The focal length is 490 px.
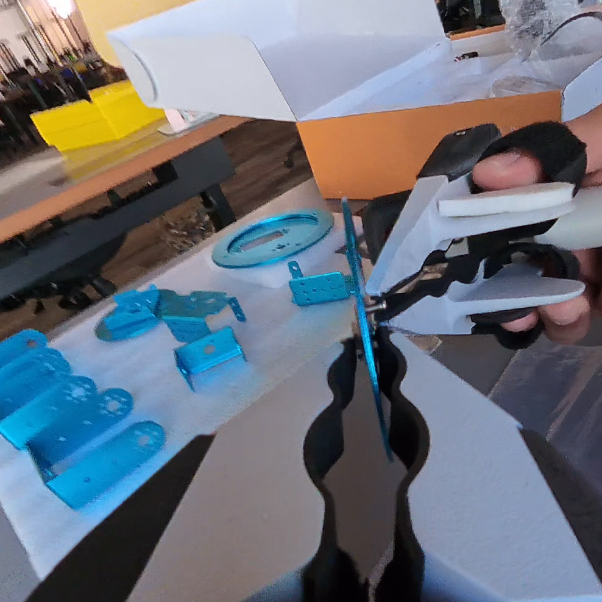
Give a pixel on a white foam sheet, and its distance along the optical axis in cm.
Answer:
(143, 370), 40.0 cm

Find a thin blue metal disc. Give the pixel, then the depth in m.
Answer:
(354,256), 0.143 m

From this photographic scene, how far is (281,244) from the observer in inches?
18.68

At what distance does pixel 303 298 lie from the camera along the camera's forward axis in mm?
393

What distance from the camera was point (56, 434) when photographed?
12.94 inches

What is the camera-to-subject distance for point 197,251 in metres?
0.59

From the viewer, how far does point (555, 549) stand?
0.06 metres

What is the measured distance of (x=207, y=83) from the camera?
648mm

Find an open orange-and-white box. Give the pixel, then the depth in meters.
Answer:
[421,136], 0.469 meters

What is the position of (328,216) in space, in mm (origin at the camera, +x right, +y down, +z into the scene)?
(31, -75, 492)

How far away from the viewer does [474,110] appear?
1.384 feet

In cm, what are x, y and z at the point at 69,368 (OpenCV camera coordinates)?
(-18.2, 6.0, 42.7)

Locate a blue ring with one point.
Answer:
(273, 236)

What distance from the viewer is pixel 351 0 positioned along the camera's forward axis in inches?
32.60
